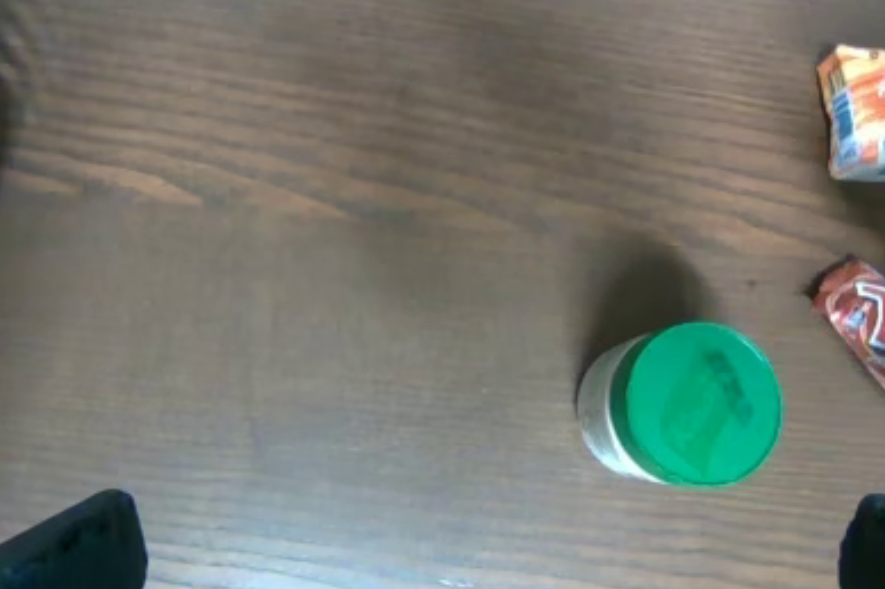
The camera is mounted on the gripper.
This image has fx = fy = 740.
Prompt: Please estimate the fingertips' distance from the small orange-and-white packet. [meters]
Response: approximately 0.389 m

